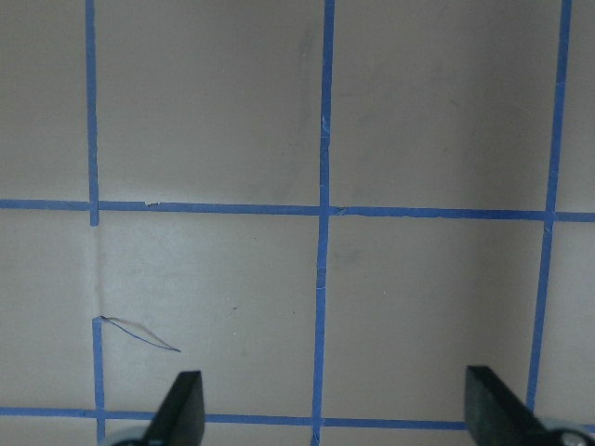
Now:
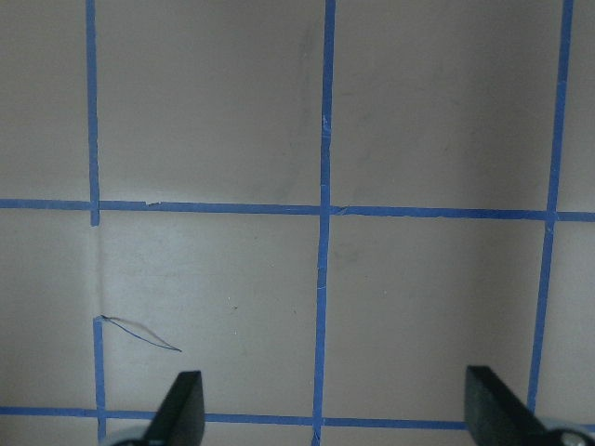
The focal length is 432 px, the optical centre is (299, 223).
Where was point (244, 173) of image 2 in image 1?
[243, 173]
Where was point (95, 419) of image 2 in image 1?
[94, 420]
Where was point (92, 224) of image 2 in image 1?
[91, 224]
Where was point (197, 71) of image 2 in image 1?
[196, 71]
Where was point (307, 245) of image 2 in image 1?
[306, 246]
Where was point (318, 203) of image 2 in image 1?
[317, 204]
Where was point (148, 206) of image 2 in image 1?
[147, 207]
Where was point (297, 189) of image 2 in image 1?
[296, 189]
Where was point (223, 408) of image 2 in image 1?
[223, 408]
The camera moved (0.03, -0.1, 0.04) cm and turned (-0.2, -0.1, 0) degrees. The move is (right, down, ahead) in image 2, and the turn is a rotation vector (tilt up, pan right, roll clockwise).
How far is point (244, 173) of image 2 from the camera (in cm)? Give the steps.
Match in image 1: (243, 173)
Lens distortion: small
Without the rotation = (243, 173) rotated by (0.2, 0.1, 0) degrees = (244, 171)
Disparity in y = 171 - 173 = -2 px, too small to triangulate
Depth ≈ 45.5 cm
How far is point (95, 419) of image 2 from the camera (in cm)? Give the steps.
Match in image 1: (94, 420)
Lens distortion: small
Without the rotation = (94, 420) rotated by (0.2, 0.1, 0) degrees = (95, 418)
Disparity in y = 418 - 419 = -1 px, too small to triangulate
Depth ≈ 49.2 cm
